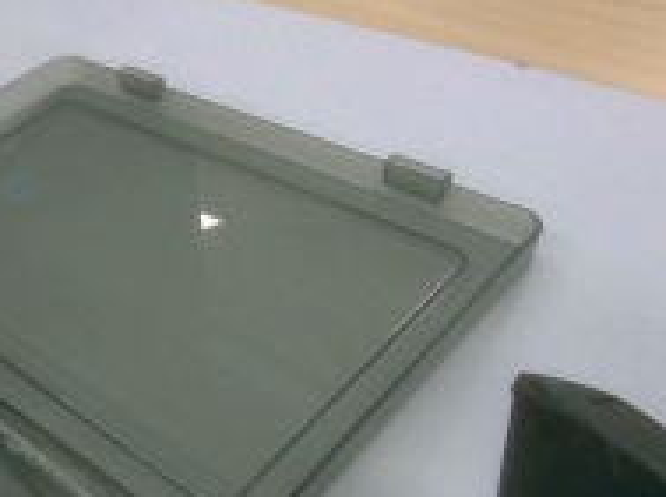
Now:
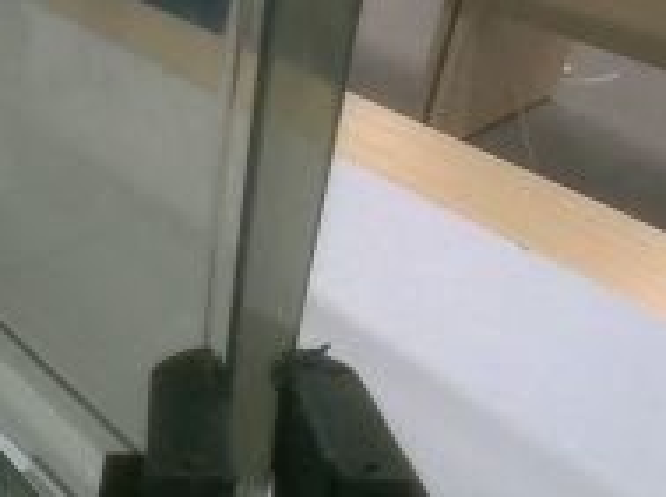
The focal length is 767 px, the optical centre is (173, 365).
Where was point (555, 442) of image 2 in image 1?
[570, 280]
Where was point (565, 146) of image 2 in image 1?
out of view
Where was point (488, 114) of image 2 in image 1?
out of view
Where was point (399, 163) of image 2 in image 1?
out of view
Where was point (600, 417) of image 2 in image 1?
[618, 241]
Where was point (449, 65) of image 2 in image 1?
out of view
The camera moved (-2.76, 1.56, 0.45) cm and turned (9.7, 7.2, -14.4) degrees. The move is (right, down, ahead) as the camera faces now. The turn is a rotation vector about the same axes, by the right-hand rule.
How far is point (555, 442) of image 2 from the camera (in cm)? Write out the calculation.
Match in image 1: (570, 280)
Lens distortion: small
Corrected for the turn = (570, 280) rotated by (-9.7, -7.2, 14.4) degrees = (450, 495)
Parallax in x = 450 − 555 = -105 px
Pixels from centre = 450 − 173 = 277 px
Depth = (focal length × move right − pixels from centre × move ahead) / parallax = (767 × (-2.76) − 277 × 0.45) / (-105) = (-2116.92 − 124.65) / (-105) = -2241.57 / (-105) = 21.3 cm
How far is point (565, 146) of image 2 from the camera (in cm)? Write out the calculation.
Match in image 1: out of view, so can't triangulate
Depth by eye ≈ 168.1 cm
